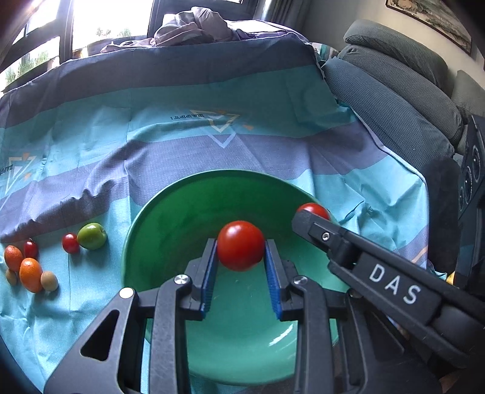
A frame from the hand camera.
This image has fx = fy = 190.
- For the red tomato located at x=239, y=240, the stationary target, which direction must the green fruit located at x=91, y=237 be moved horizontally in the image?
1) right 2) left
- 1) right
- The green fruit located at x=91, y=237 is the destination. Which way should the green bowl located at x=239, y=345 be pushed: left or right?
1) left 2) right
- 1) left
- To reach the green fruit located at x=91, y=237, which is stationary, would the red tomato located at x=239, y=240 move closer to the camera or farther from the camera?
1) closer 2) farther
- 2) farther
- Is the red tomato located at x=239, y=240 too wide to grasp if the fingers open to 3 inches?
1) Yes 2) No
- 2) No
- Tell me if the green bowl located at x=239, y=345 is up or down from the green fruit located at x=91, y=237 in this photo.
1) up 2) down
- 2) down
- Looking from the green bowl located at x=239, y=345 in the image, is the red tomato located at x=239, y=240 up or down?
1) down 2) up
- 2) up
